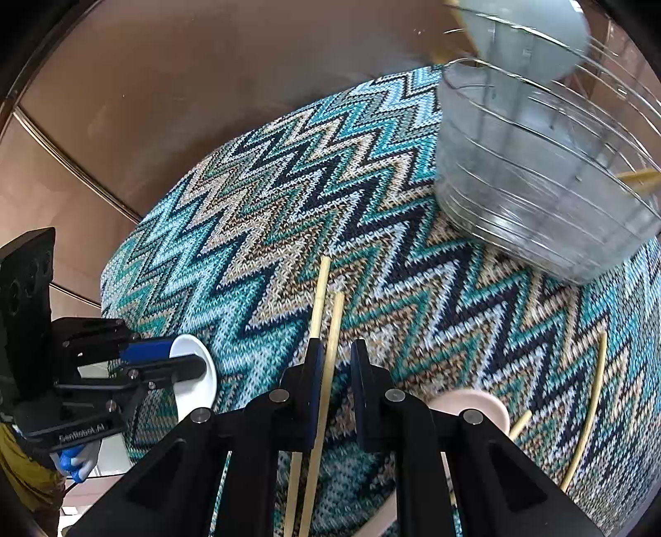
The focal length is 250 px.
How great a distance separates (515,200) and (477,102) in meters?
0.052

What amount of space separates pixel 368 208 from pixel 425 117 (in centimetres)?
12.6

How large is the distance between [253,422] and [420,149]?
21.1 centimetres

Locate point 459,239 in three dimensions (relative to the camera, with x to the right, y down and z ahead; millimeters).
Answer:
(79, -27, 148)

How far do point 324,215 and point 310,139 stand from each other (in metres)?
0.094

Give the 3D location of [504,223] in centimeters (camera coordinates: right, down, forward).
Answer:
(9.1, -3.2, 11.4)

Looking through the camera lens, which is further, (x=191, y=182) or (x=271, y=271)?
(x=191, y=182)

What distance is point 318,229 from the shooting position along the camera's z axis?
17.0 centimetres

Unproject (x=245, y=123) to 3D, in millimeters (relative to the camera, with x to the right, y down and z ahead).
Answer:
(-105, -183, 240)

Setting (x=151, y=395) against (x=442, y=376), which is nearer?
(x=442, y=376)

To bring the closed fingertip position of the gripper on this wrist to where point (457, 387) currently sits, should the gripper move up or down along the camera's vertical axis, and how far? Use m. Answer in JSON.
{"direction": "down", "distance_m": 0.021}

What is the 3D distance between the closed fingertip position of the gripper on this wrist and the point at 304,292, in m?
0.045

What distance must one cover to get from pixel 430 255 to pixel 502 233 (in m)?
0.047

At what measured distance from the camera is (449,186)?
129mm

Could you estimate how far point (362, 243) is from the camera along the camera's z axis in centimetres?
16.0

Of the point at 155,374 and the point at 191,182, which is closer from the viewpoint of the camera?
the point at 155,374

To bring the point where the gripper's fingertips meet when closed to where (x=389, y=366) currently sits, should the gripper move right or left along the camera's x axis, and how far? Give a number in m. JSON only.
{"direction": "right", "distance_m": 0.028}

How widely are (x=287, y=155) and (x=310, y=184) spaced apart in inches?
1.89

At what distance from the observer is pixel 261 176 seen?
0.202m

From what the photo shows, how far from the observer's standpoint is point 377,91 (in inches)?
8.66

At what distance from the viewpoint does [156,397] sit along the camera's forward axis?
151 millimetres

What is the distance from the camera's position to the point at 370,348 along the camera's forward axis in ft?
0.449

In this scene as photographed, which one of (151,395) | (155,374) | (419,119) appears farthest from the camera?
(419,119)

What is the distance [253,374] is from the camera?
5.66 inches

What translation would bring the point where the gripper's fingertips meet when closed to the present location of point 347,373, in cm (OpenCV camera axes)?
(0.5, 1.4, 0.5)

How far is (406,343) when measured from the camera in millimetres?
134

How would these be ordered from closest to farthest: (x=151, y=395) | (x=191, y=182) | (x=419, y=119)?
(x=151, y=395) → (x=419, y=119) → (x=191, y=182)
